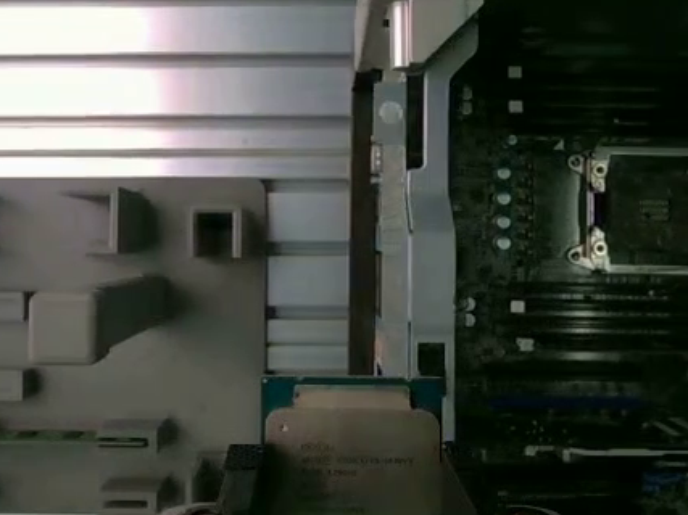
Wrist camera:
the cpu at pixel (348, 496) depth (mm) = 156
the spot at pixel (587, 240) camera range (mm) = 383
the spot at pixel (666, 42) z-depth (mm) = 360
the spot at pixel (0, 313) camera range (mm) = 380
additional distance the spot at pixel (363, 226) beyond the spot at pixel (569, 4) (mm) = 98
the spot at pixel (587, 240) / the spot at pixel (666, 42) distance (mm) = 120
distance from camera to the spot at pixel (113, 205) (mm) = 352
